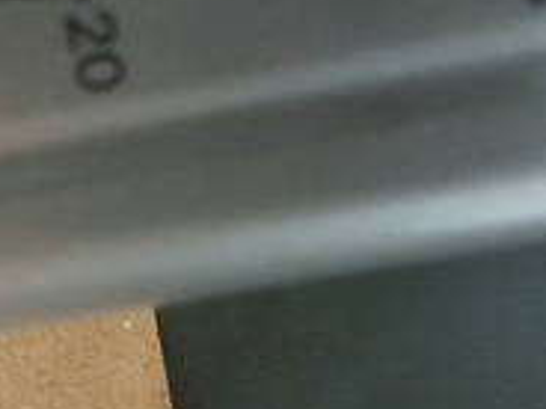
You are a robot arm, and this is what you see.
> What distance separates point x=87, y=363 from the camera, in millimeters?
The distance from the camera to point x=87, y=363 is 334 mm.
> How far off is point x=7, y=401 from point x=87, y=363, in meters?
Going straight from point x=87, y=363 to point x=7, y=401 covers 0.066 m.
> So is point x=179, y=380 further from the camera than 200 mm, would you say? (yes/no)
Yes
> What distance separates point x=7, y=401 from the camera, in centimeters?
Point x=7, y=401 lies at roughly 26.9 cm from the camera.
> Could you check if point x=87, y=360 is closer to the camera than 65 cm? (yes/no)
Yes
